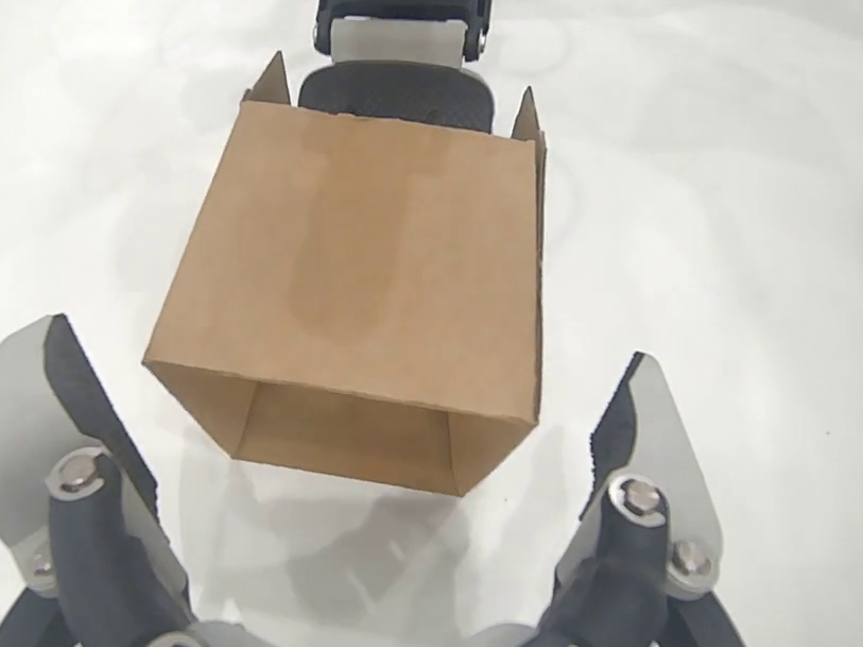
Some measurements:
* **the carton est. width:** 8.2cm
